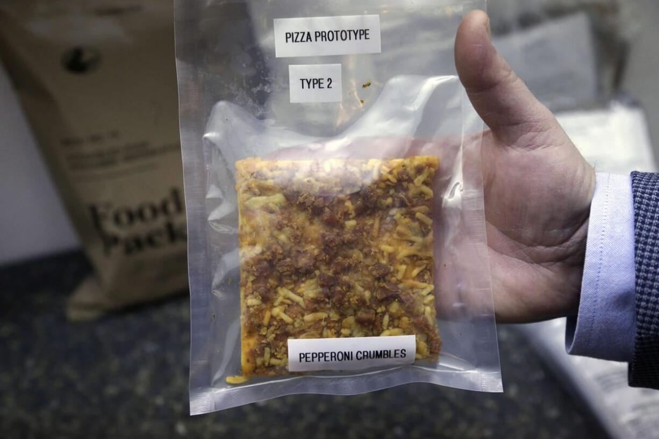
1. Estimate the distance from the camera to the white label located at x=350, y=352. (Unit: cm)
I'd say 39.7 cm.
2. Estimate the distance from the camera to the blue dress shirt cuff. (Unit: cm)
40.9 cm from the camera.
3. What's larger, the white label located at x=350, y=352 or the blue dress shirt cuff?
The blue dress shirt cuff, in real size.
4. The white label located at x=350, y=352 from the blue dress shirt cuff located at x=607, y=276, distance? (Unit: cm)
Best guess: 13.8 cm.
